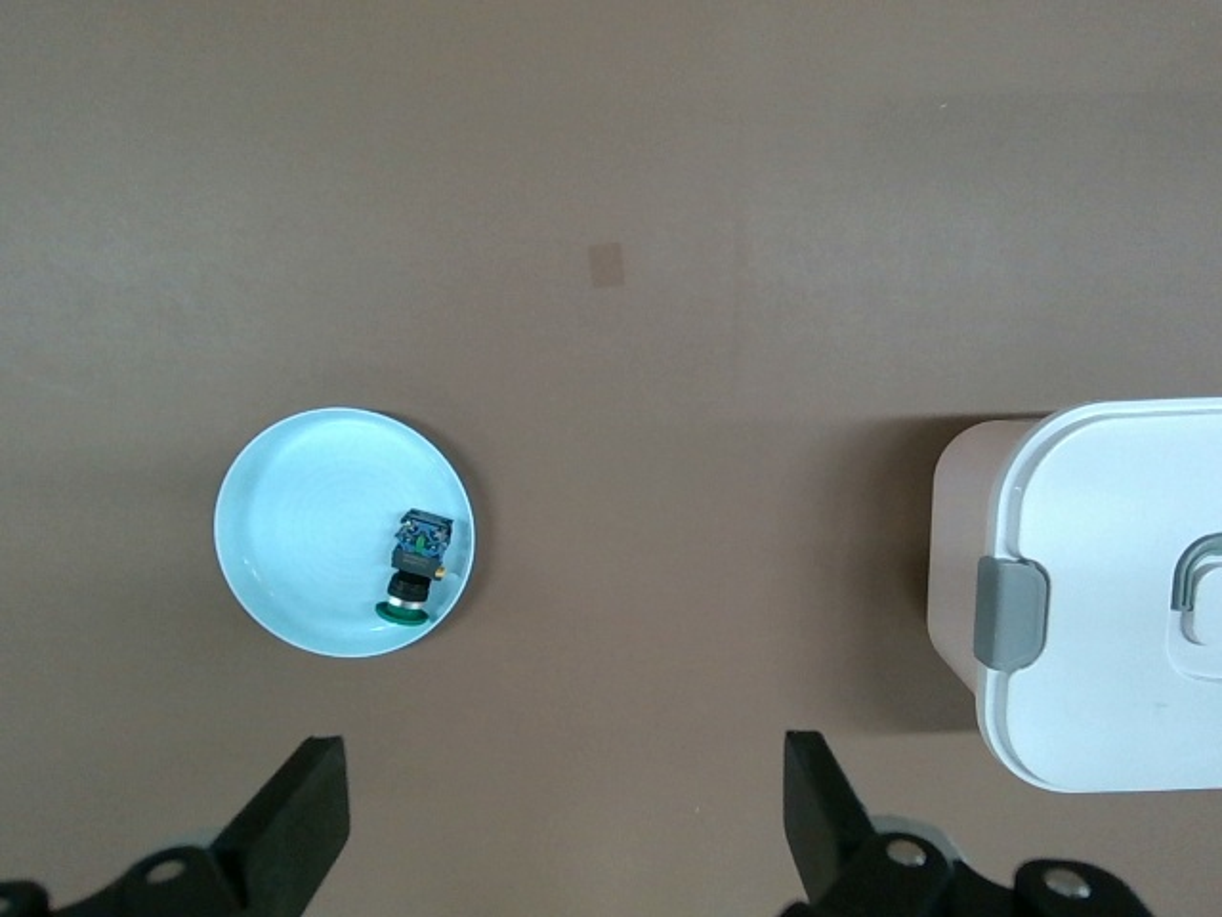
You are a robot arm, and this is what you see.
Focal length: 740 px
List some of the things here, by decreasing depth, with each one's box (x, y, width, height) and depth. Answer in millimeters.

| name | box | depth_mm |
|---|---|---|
| light blue plate | [214, 407, 261, 250] | 542 |
| small toy figurine | [376, 508, 77, 117] | 524 |
| white plastic storage box | [928, 399, 294, 392] | 411 |

